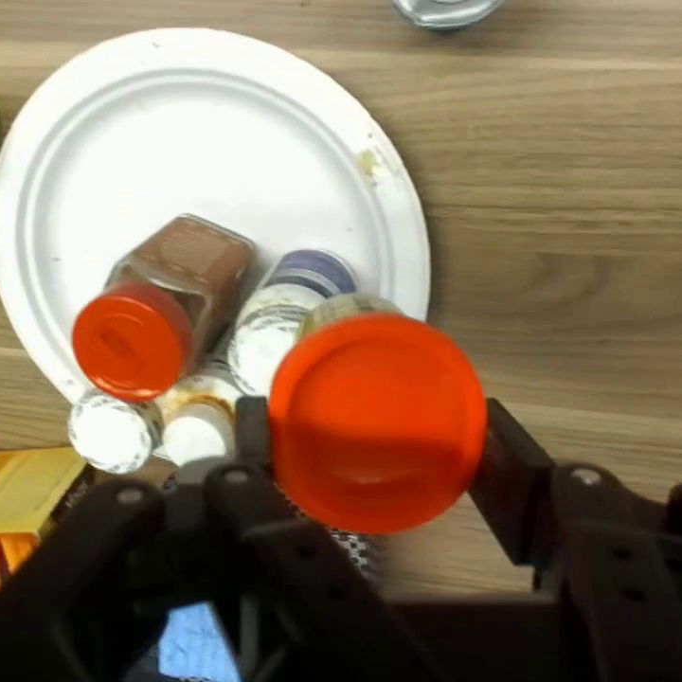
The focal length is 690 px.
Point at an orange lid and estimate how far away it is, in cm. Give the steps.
Location: (376, 396)
Edge pixels: (377, 314), (377, 532)
Apparent size = 532 - 314 = 218 px
Real size ≈ 5.0 cm
Distance = focal length × real size / apparent size = 690 × 5.0 / 218 = 15.8 cm
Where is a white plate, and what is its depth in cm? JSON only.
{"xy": [187, 121], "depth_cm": 32.2}
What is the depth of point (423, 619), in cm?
9.2
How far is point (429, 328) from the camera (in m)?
0.153
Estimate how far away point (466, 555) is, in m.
0.385
